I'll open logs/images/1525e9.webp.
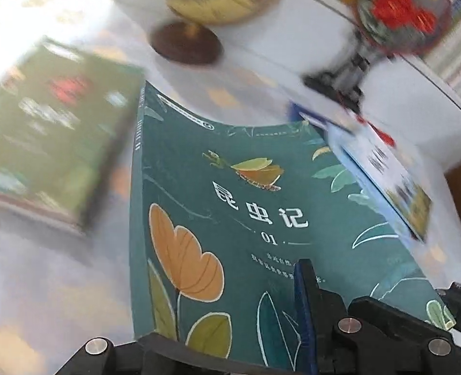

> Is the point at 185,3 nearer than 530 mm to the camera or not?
yes
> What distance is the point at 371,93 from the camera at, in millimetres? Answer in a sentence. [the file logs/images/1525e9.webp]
Looking through the camera, the point at 371,93 is about 598 mm away.
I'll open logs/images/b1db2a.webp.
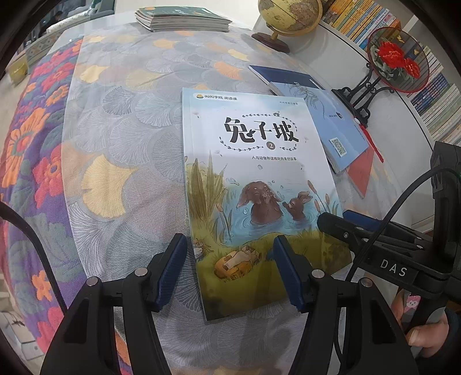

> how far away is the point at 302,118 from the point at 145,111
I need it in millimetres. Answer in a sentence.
The direct distance between the point at 145,111 and the point at 302,118 works out to 199 mm.
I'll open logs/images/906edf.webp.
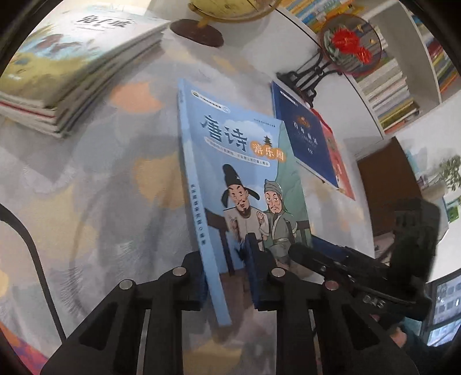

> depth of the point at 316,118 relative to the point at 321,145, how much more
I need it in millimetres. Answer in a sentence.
From the camera, the point at 316,118 is more distant than the point at 321,145 by 62 mm.
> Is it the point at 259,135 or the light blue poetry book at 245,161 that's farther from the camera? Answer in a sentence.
Of the point at 259,135 and the light blue poetry book at 245,161, the more distant from the viewpoint is the point at 259,135.
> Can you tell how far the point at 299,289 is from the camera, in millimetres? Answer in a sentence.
In this image, the depth of the point at 299,289 is roughly 65 mm.
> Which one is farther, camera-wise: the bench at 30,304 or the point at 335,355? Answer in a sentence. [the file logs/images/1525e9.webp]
From the camera's viewpoint, the farther of the bench at 30,304 and the point at 335,355 is the bench at 30,304.
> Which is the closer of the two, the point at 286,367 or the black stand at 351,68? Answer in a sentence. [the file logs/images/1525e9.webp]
Checking the point at 286,367 against the black stand at 351,68, the one with less depth is the point at 286,367.
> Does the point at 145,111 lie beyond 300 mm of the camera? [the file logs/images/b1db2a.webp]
no
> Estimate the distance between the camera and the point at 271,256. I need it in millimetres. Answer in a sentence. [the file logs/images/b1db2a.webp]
Along the camera's viewing axis, the point at 271,256 is 140 mm out.
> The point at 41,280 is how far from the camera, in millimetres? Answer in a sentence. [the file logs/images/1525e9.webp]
The distance from the camera to the point at 41,280 comes out to 204 mm.
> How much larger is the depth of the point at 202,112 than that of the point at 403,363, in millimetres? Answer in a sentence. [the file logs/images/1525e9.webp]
The additional distance from the camera to the point at 202,112, beyond the point at 403,363, is 331 mm.
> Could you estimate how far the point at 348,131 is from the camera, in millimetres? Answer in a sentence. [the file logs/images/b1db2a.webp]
From the lens, the point at 348,131 is about 267 mm away.
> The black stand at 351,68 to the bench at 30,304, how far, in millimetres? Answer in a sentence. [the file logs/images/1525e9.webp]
The bench at 30,304 lies at a distance from the black stand at 351,68 of about 651 mm.
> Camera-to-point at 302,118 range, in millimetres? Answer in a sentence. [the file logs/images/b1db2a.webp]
Looking through the camera, the point at 302,118 is about 215 mm away.
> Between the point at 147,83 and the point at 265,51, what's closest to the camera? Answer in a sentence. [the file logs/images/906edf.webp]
Looking at the point at 147,83 and the point at 265,51, what sits nearer the lens is the point at 147,83.
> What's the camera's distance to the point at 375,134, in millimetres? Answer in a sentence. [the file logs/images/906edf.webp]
The point at 375,134 has a depth from the camera of 518 mm.
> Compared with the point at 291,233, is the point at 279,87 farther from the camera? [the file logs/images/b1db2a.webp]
yes
